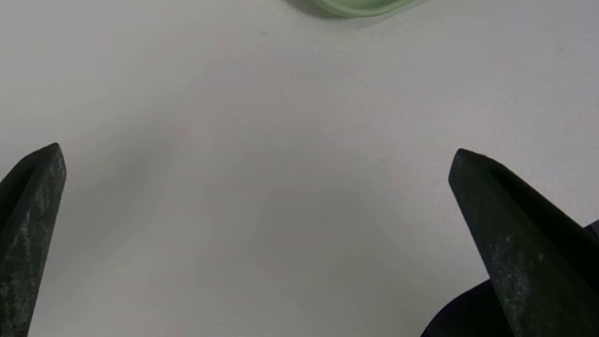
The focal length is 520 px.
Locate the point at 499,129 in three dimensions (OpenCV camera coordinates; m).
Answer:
(0.096, -0.019, 0.273)

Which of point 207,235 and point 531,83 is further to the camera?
point 531,83

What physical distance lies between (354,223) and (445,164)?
54 mm

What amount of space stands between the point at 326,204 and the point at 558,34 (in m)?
0.146

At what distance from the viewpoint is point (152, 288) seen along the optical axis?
0.717 ft

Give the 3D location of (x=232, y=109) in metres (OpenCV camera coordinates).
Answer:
(-0.030, -0.026, 0.226)

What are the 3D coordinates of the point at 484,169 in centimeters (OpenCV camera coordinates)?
(3.8, 0.0, 11.6)

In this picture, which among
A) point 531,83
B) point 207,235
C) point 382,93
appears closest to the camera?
point 207,235

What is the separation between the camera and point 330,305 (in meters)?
0.248

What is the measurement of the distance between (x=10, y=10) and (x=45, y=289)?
11.5 cm

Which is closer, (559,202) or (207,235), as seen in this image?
(207,235)

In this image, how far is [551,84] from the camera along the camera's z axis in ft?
0.923

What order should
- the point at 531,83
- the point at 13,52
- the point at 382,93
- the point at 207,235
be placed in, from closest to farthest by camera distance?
1. the point at 13,52
2. the point at 207,235
3. the point at 382,93
4. the point at 531,83

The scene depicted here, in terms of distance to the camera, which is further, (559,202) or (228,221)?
(559,202)

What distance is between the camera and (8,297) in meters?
0.080

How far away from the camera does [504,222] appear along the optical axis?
10.6 cm

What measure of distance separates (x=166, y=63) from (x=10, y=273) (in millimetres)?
147

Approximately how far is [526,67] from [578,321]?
214 millimetres

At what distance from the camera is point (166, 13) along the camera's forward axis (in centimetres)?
21.4

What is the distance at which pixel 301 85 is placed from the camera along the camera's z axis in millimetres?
236

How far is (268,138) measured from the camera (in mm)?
233

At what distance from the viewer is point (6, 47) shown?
0.633 ft
